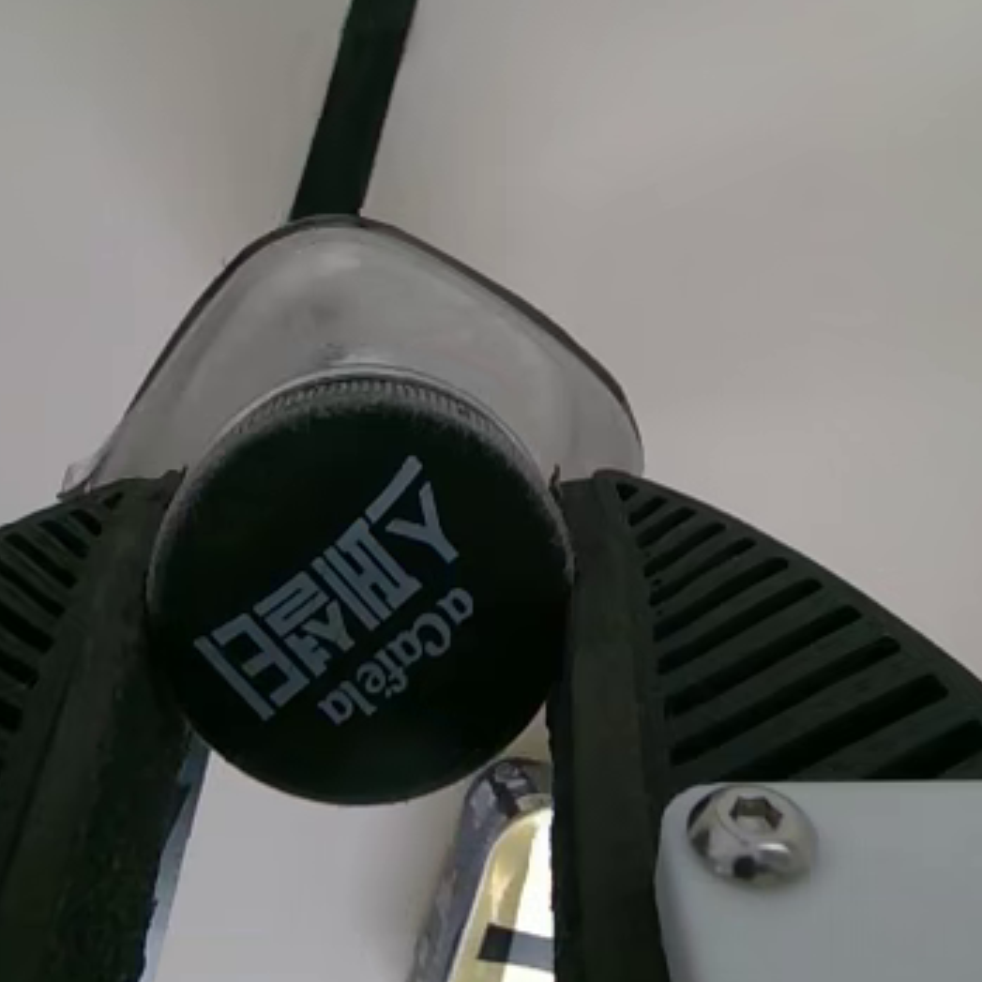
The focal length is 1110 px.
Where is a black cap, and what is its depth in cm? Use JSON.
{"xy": [358, 572], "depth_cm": 9.7}
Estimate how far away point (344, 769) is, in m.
0.101
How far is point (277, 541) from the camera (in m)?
0.097
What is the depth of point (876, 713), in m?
0.081
